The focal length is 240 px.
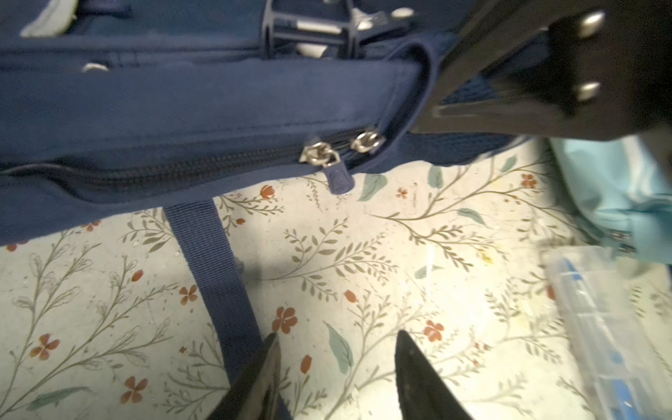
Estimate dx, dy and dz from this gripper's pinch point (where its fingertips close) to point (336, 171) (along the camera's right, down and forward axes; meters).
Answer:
(0.001, -0.069, 0.025)

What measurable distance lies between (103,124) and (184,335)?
5.20 inches

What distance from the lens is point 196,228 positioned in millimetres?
119

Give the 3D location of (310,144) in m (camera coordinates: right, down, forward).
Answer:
(-0.011, -0.026, 0.102)

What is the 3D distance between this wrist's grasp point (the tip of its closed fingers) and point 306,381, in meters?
0.076

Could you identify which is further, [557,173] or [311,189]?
[557,173]

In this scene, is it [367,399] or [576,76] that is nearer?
[576,76]

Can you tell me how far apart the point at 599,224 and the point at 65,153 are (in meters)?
0.299

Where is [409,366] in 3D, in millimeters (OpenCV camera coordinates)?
(23, 46, 73)

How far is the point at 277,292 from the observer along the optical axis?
0.166 m

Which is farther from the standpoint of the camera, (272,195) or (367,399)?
(272,195)

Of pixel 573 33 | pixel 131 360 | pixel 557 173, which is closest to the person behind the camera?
pixel 573 33

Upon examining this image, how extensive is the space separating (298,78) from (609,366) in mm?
261

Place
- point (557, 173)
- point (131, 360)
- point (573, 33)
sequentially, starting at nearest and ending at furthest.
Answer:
point (573, 33) < point (131, 360) < point (557, 173)

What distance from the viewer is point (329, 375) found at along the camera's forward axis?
15.0cm

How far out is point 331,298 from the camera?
168 mm

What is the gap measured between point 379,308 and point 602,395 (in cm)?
15.6

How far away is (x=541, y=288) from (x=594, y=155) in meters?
0.104

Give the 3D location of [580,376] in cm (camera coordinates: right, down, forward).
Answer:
(16.9, 10.8, 16.2)

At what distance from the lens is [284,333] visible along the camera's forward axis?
15.7 cm

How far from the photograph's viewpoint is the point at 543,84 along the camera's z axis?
8.9cm

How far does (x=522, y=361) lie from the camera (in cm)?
16.3

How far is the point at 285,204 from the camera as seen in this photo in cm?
19.0

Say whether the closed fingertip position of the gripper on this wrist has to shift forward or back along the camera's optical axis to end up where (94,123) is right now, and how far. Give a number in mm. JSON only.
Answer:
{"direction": "back", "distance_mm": 23}

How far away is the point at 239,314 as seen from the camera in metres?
0.136

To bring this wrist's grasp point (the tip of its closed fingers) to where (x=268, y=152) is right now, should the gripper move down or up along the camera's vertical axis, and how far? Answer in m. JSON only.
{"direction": "up", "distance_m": 0.073}

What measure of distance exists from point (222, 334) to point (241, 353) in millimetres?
16
